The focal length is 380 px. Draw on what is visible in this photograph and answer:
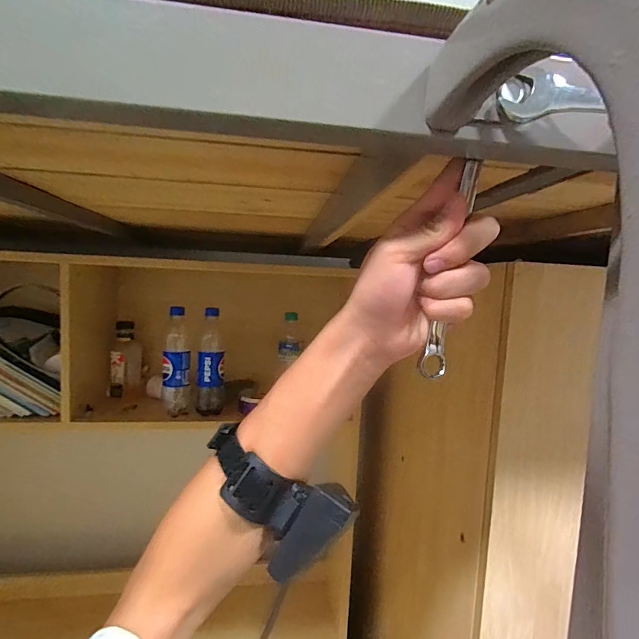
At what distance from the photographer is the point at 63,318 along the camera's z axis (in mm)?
754

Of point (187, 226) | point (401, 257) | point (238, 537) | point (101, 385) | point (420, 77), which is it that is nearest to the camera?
point (420, 77)

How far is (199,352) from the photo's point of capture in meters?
0.835

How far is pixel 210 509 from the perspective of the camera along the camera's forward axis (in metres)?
0.266

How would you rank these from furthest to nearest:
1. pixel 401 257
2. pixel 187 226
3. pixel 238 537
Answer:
pixel 187 226, pixel 238 537, pixel 401 257

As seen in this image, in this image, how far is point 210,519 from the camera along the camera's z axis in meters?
0.265

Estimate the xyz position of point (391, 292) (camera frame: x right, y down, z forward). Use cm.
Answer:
(4.7, -1.7, 24.7)

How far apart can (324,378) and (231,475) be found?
0.092 metres

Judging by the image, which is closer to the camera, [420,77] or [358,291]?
[420,77]

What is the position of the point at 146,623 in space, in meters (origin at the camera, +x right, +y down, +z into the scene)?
(-0.109, 0.191, 0.241)

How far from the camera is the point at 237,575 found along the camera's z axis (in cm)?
27.2

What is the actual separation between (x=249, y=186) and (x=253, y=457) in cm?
31.2

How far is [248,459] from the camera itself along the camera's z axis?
26.8cm

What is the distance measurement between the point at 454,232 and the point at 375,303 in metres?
0.065

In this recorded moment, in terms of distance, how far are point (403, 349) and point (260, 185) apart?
0.277 m

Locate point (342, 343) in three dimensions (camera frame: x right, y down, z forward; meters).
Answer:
(0.016, 0.017, 0.269)

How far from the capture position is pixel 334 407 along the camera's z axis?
278 mm

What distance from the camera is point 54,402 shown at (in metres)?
0.826

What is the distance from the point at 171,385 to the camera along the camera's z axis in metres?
0.814

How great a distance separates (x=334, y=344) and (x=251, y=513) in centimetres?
12.6

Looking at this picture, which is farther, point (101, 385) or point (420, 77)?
point (101, 385)

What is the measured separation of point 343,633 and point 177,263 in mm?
915
